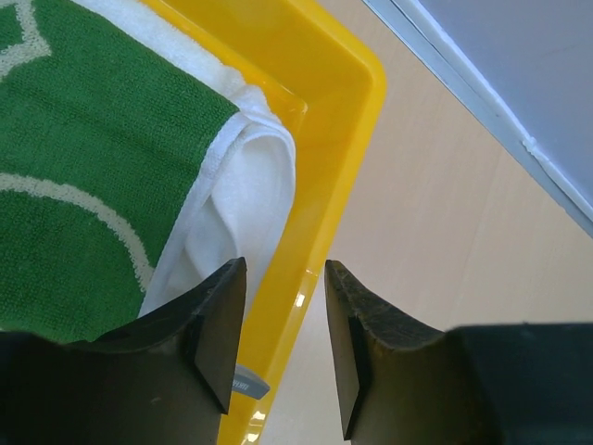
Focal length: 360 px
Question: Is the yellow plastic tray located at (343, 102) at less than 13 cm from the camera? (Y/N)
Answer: N

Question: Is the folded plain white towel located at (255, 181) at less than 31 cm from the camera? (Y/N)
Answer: Y

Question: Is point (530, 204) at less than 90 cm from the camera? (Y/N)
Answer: Y

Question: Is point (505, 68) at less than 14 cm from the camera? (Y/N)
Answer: N

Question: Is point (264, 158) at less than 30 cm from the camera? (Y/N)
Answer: Y

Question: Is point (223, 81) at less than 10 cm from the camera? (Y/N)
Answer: N

